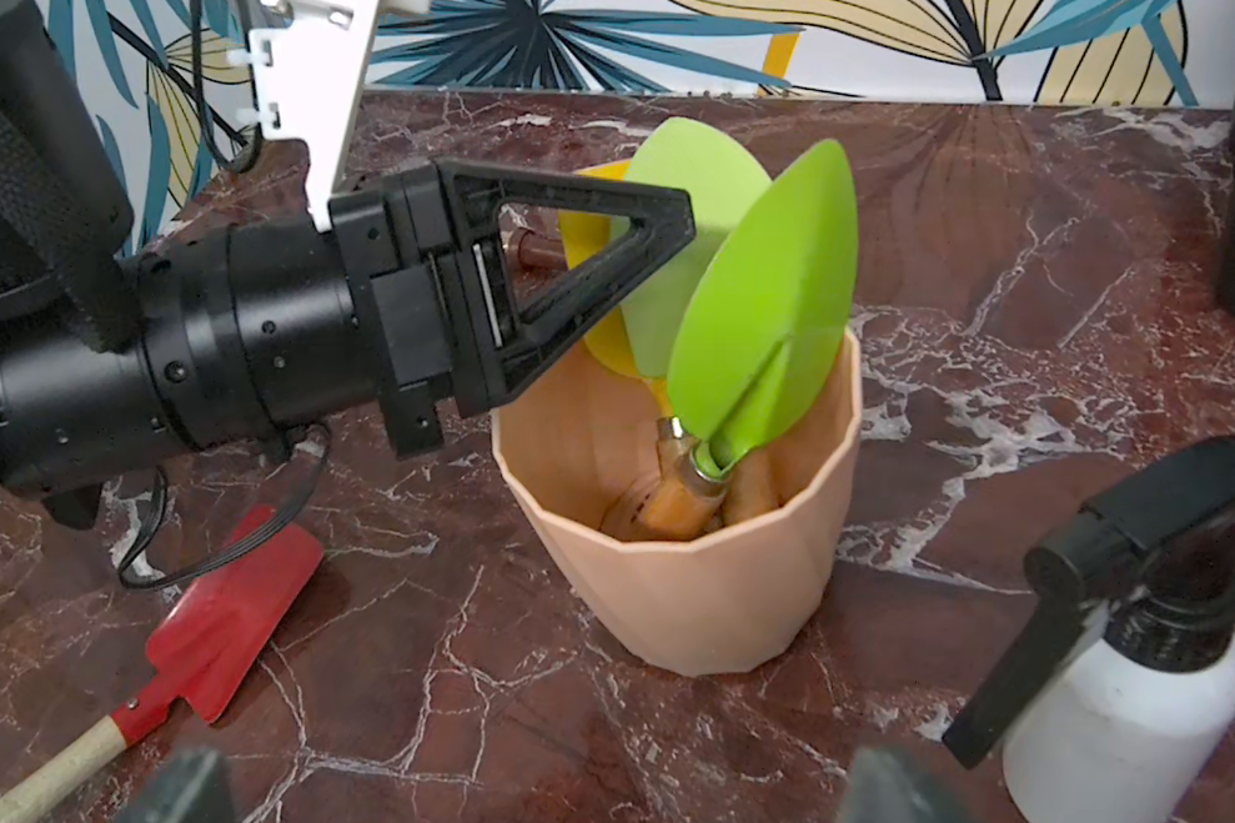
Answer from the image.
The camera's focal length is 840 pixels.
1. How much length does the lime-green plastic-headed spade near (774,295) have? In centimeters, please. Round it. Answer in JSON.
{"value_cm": 11}
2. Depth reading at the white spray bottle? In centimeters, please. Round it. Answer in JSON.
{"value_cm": 22}
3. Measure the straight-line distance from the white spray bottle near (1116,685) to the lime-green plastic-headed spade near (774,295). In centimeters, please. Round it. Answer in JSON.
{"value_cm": 13}
